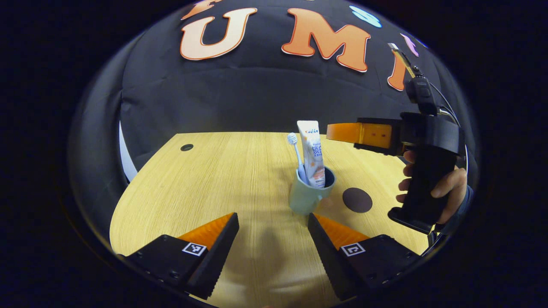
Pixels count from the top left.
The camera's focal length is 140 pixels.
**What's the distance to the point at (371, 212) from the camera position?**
I'd say 25.7 centimeters.

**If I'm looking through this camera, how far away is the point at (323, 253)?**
I'd say 8.4 centimeters.

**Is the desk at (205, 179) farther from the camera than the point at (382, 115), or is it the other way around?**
The point at (382, 115), by depth.

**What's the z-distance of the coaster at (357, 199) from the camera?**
Close to 30.3 centimeters.

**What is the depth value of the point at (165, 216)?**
Maybe 21.0 centimeters.

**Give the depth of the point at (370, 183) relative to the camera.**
Maybe 36.4 centimeters.

